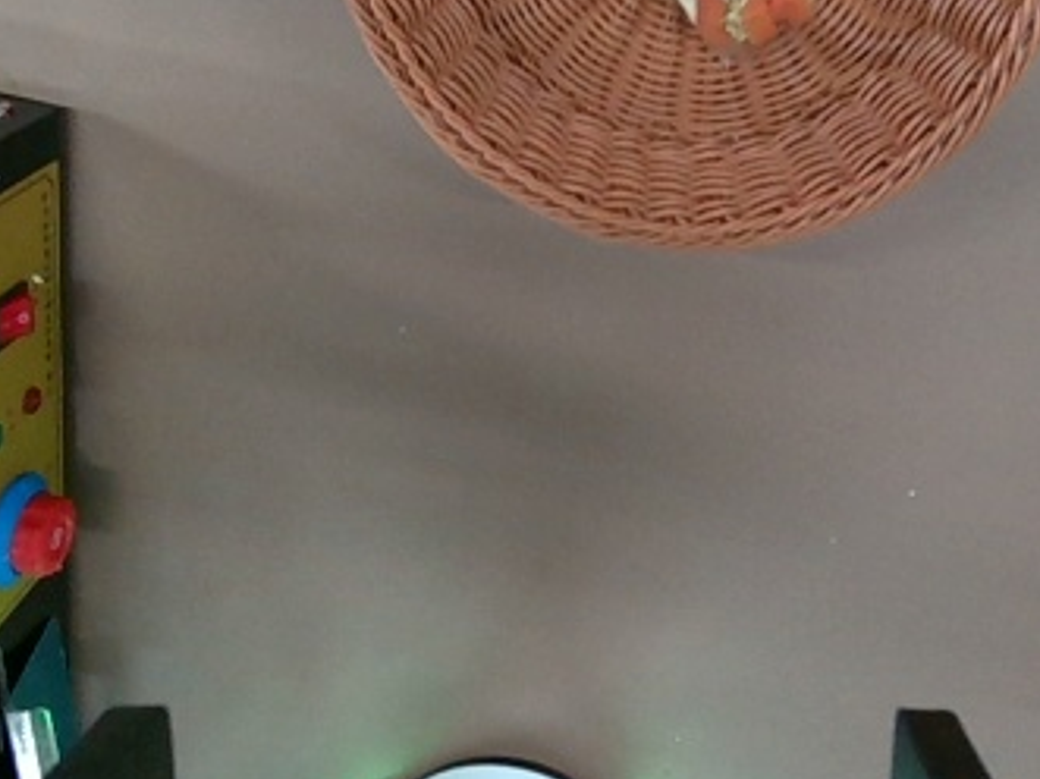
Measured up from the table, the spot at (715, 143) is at 17 mm.
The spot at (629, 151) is 25 mm above the table.
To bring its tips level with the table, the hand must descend 425 mm.
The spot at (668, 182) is 35 mm above the table.
